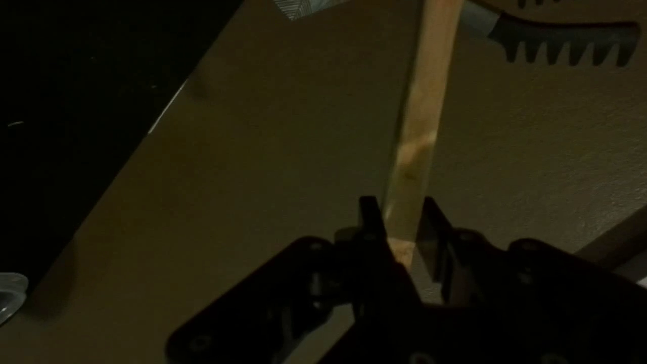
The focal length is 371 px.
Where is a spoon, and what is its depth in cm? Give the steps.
Position in the image: (422, 128)
Opposite edges: (399, 128), (436, 135)
Span in the image = √((436 − 399)² + (135 − 128)²) = 38 px
Physical span ≈ 1.5 cm
Depth = focal length × physical span / span in the image = 371 × 1.5 / 38 = 14.6 cm
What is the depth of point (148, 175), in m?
0.55
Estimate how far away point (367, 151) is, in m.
0.46
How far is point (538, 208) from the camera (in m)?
0.40
